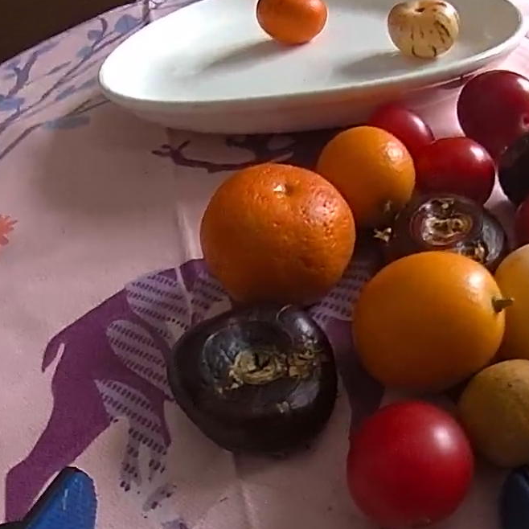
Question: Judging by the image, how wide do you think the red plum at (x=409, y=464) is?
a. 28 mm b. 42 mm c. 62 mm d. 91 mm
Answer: a.

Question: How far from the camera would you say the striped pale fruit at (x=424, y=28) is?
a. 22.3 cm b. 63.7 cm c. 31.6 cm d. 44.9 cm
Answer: a.

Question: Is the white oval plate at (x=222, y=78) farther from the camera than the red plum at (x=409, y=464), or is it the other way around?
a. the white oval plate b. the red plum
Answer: a.

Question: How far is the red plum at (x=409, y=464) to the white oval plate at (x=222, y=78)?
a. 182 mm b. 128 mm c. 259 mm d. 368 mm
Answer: c.

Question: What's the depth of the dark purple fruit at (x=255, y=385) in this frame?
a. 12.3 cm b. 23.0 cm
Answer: a.

